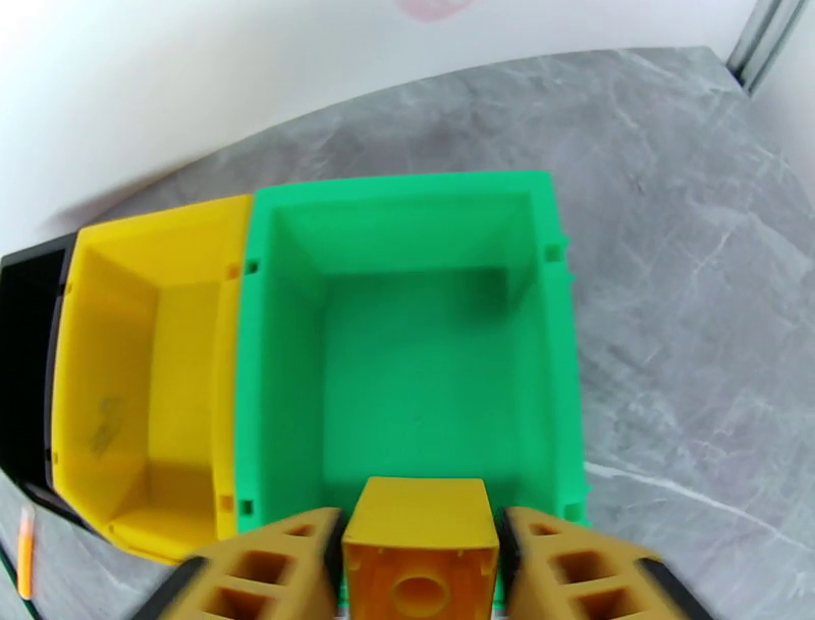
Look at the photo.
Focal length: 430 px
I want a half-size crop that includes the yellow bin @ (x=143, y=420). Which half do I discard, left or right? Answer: right
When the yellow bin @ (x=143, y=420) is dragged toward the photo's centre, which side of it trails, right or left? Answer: left
